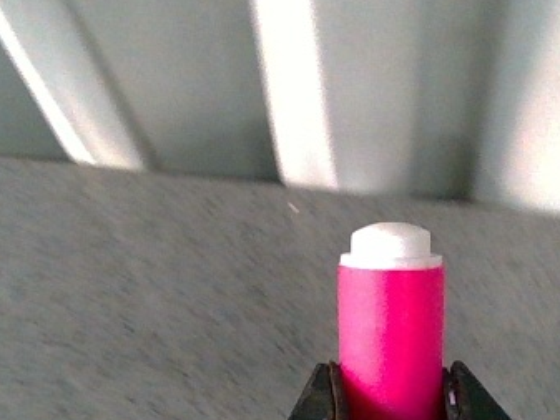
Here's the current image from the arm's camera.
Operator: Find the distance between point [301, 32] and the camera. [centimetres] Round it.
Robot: Approx. 25 centimetres
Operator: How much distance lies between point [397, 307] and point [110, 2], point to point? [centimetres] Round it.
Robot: Approx. 25 centimetres
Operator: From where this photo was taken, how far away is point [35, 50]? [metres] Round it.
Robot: Approx. 0.30 metres
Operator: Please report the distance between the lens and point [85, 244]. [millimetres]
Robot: Approx. 336 millimetres
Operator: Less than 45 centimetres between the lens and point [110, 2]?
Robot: Yes
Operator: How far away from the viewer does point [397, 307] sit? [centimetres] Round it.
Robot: Approx. 9 centimetres
